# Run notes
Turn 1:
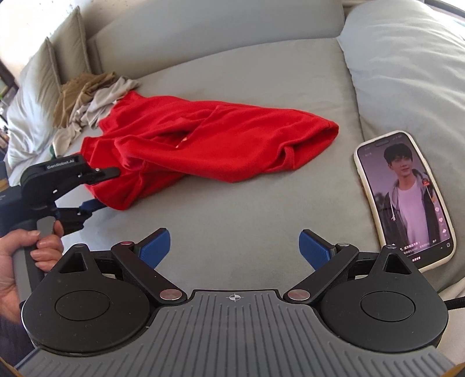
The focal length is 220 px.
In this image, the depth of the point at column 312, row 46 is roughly 16.1 inches.
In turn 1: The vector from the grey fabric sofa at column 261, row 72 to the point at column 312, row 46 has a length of 6.3 inches.
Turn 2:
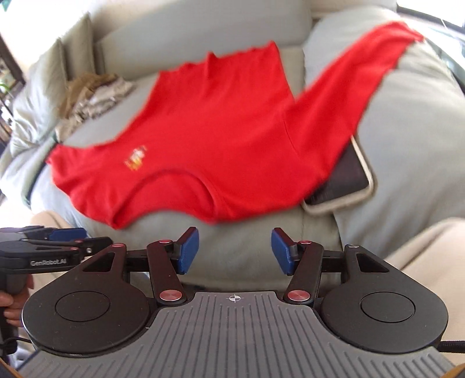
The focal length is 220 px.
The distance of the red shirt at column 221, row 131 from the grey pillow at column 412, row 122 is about 10.6 inches.
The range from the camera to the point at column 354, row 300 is 2.1 inches.
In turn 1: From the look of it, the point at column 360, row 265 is 3.1 inches from the camera.
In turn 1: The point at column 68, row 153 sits 20.0 inches from the camera.
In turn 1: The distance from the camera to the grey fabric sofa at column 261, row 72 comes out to 15.6 inches.
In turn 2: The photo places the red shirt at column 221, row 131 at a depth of 12.9 inches.
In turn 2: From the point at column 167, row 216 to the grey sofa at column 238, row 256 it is 4.0 inches.
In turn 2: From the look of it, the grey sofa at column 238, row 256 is 8.6 inches from the camera.
